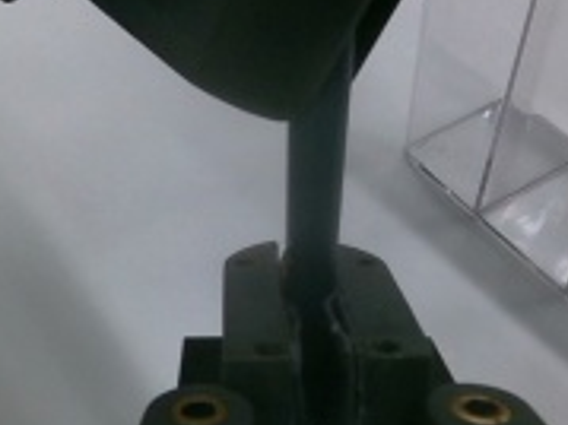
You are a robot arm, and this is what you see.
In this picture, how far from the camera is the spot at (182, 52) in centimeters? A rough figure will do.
7cm
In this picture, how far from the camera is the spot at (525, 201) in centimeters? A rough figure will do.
22cm
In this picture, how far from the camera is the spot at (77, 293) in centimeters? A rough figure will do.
23cm
